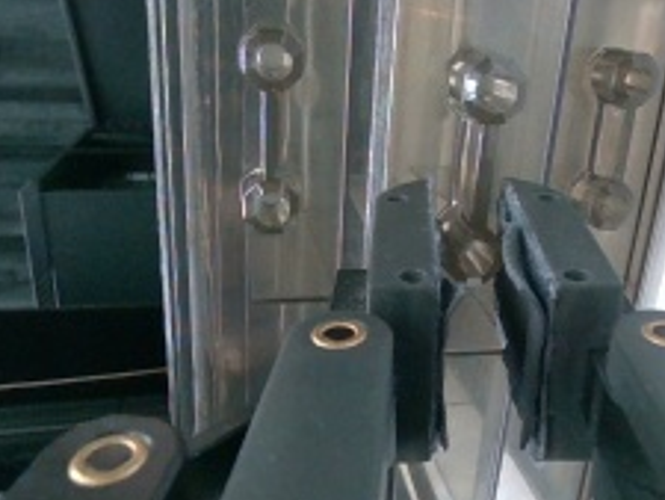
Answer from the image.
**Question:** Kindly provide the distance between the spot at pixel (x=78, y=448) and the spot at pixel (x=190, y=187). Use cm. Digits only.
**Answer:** 5.2

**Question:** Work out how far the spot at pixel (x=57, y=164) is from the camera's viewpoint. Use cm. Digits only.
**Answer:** 151.3

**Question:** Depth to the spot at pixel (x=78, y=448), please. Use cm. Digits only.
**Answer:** 6.5

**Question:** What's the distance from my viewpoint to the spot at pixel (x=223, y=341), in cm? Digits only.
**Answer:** 12.4

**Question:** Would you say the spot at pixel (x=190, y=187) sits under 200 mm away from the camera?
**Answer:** yes

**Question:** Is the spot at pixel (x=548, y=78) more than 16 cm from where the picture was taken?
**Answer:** no

